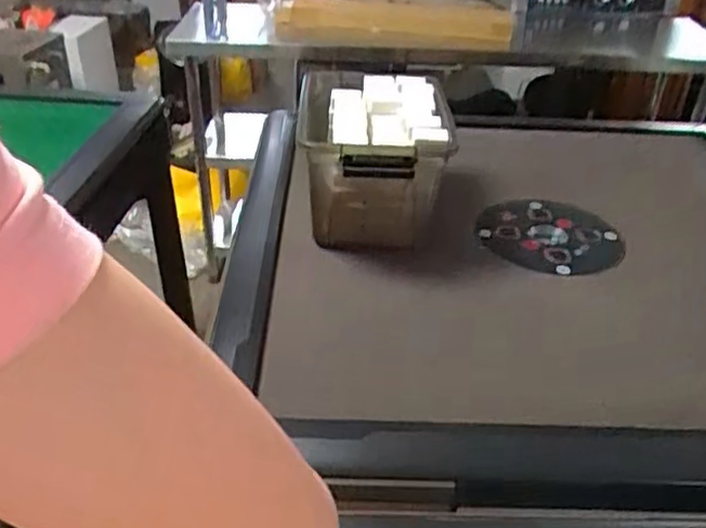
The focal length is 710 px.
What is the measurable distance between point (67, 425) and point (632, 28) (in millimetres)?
2240

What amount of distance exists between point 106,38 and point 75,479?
262.4 centimetres

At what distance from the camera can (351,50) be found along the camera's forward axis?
1735mm

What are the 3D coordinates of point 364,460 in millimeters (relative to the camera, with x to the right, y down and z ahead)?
(11, 199, 717)

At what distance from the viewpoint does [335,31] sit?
1.65 metres

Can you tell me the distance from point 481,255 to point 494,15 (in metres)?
1.14

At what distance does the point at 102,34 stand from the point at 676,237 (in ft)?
7.07

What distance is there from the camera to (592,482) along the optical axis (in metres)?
0.70

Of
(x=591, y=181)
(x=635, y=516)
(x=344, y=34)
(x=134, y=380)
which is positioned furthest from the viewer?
(x=344, y=34)

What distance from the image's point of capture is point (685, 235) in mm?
1015

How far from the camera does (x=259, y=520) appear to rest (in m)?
0.23

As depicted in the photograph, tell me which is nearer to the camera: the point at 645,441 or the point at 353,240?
the point at 645,441

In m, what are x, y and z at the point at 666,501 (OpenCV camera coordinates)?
(0.310, 0.235, 0.701)

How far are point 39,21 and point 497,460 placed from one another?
228.3 centimetres

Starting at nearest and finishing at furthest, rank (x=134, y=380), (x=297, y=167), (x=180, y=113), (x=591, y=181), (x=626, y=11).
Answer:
(x=134, y=380)
(x=297, y=167)
(x=591, y=181)
(x=626, y=11)
(x=180, y=113)

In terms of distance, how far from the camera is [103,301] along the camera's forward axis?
194mm

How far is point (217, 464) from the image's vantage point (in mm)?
220

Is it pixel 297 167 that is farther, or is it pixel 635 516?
pixel 297 167

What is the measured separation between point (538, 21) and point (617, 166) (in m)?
0.88

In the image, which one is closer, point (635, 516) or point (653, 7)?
point (635, 516)

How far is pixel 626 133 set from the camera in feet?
4.49

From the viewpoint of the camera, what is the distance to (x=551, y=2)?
2.09 metres

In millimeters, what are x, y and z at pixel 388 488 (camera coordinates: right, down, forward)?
(35, 226, 713)
